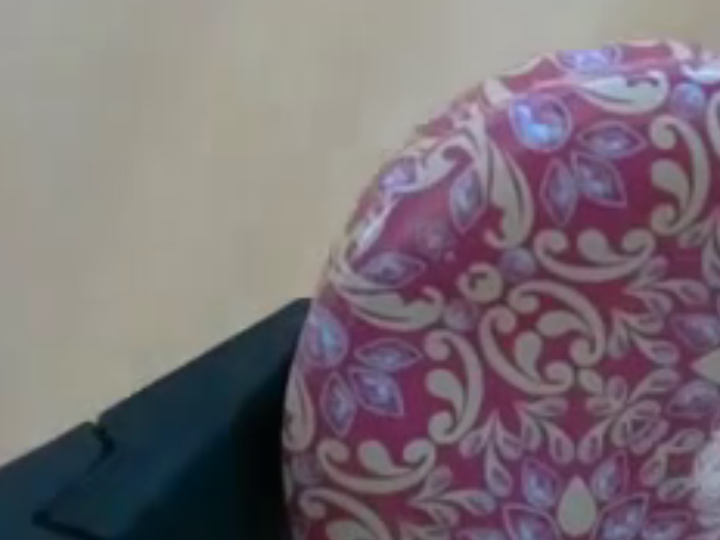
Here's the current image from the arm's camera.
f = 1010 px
red patterned round tin position in the image - (668, 383)
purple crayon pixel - can't see any purple crayon
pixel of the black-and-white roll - black-and-white roll not found
